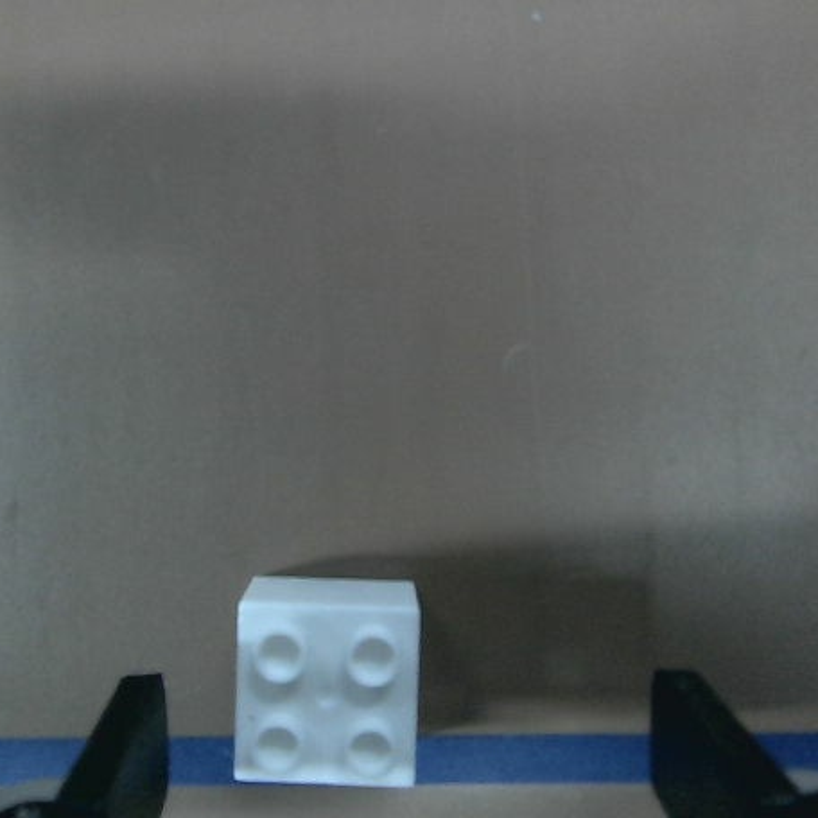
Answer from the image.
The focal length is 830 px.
gripper tip distance to the block - 24 millimetres.
